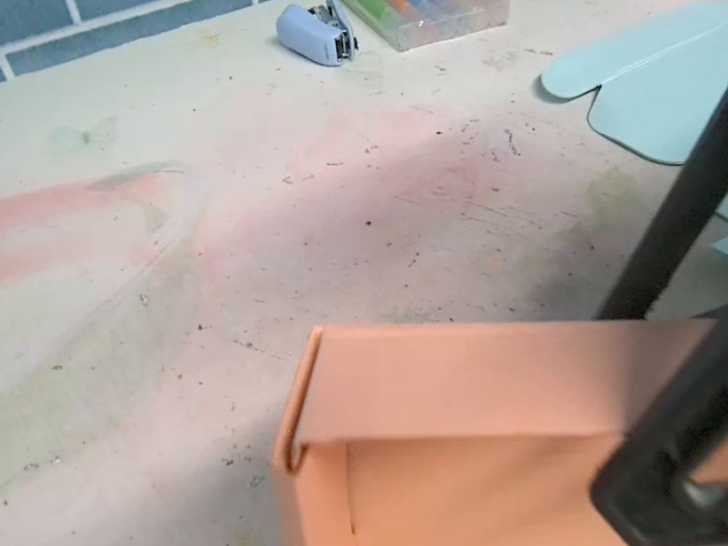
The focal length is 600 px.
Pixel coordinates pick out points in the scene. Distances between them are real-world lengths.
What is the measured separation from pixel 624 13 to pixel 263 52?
29.7cm

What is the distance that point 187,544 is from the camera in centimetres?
20.7

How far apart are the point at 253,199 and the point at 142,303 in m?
0.088

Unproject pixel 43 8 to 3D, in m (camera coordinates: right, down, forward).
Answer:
(-0.248, -0.188, 0.522)

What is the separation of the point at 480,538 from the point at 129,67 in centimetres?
44.9

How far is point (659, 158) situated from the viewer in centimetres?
35.2

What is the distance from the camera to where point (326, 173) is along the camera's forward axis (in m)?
0.371

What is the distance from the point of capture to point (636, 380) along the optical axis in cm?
10.7

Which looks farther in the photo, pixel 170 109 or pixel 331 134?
pixel 170 109

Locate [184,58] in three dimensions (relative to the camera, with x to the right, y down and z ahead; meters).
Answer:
(-0.136, -0.150, 0.501)

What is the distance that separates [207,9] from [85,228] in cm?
31.1

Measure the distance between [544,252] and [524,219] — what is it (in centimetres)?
2.7

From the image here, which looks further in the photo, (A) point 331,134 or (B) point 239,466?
(A) point 331,134

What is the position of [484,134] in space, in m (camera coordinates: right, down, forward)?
(0.078, -0.079, 0.388)

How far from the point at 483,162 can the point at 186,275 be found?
18.1cm

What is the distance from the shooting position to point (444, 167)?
0.365m

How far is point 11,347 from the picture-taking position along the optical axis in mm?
287

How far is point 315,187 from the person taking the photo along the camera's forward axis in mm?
361

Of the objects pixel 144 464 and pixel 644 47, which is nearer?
pixel 144 464

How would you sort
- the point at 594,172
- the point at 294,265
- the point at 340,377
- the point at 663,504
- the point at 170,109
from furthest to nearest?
the point at 170,109 → the point at 594,172 → the point at 294,265 → the point at 340,377 → the point at 663,504

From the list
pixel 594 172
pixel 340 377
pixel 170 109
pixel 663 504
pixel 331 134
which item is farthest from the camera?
pixel 170 109

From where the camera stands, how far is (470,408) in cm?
10.3

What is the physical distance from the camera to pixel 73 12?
1.751 feet
